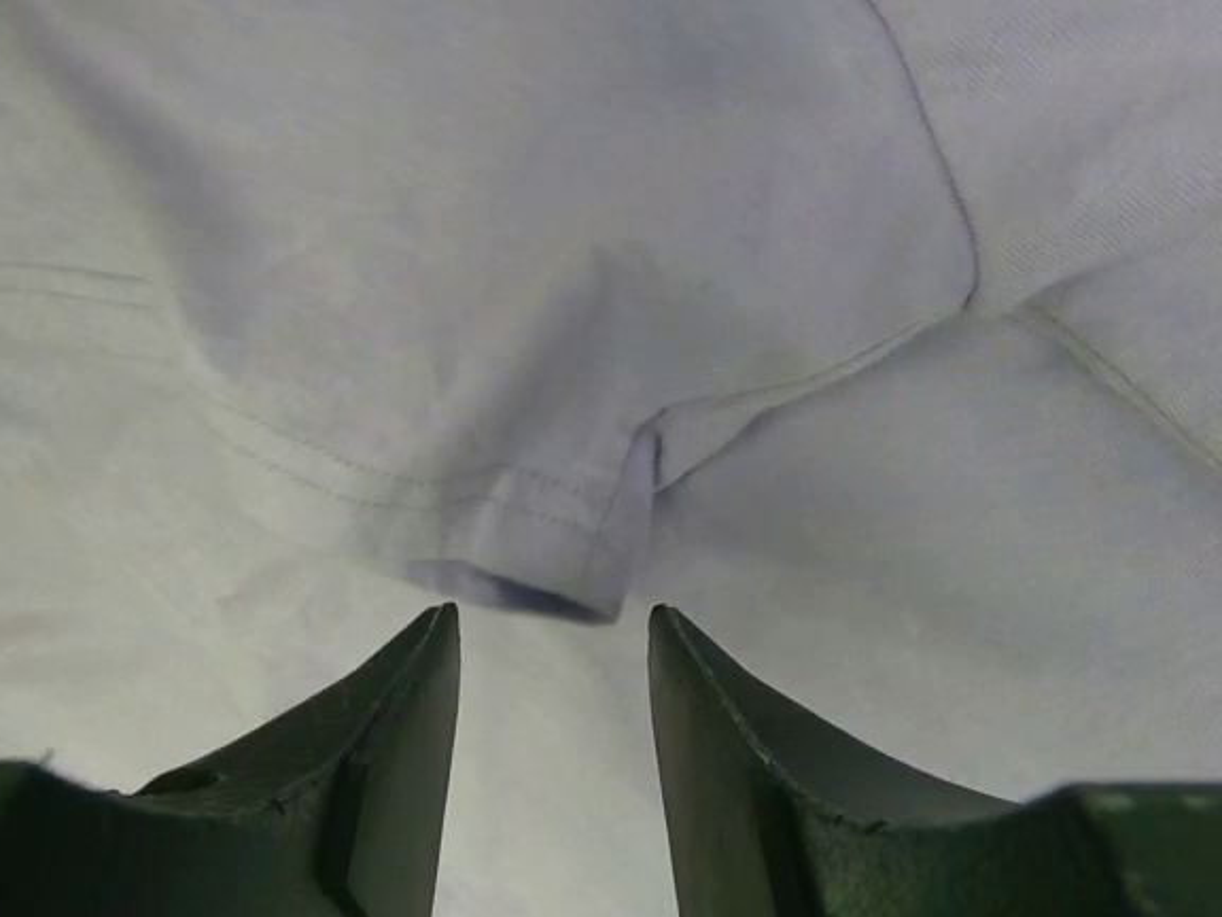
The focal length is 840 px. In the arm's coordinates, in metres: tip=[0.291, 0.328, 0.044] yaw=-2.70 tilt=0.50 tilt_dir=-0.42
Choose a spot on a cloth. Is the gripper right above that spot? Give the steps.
Cloth: pixel (790, 319)
Going straight down, the gripper lands at: (570, 593)
Error right in the image ~ 0.032 m
Error up in the image ~ 0.051 m
Image right, in the arm's axes = (cos(yaw), sin(yaw)) = (cos(-2.70), sin(-2.70)) = (-0.904, -0.427)
Image up, in the arm's axes = (-sin(yaw), cos(yaw)) = (0.427, -0.904)
Move = error right * image right + error up * image up = 0.032 * (-0.904, -0.427) + 0.051 * (0.427, -0.904) = (-0.007, -0.060) m
Goal = tip + move = (0.291, 0.328) + (-0.007, -0.060) = (0.284, 0.268) m
Length of the move = sqrt((-0.007)**2 + (-0.060)**2) = 0.060 m
Lined up (within 0.02 m)? 0.060 >= 0.02, so no
